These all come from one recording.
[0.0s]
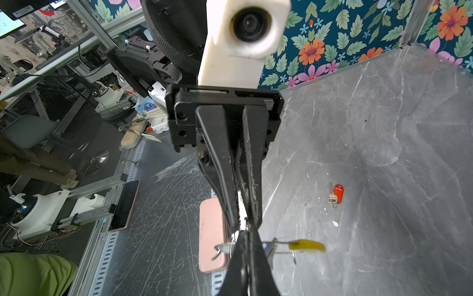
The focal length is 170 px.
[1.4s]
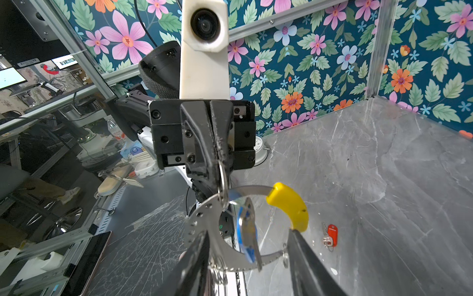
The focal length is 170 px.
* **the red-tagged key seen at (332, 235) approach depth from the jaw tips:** 0.193 m.
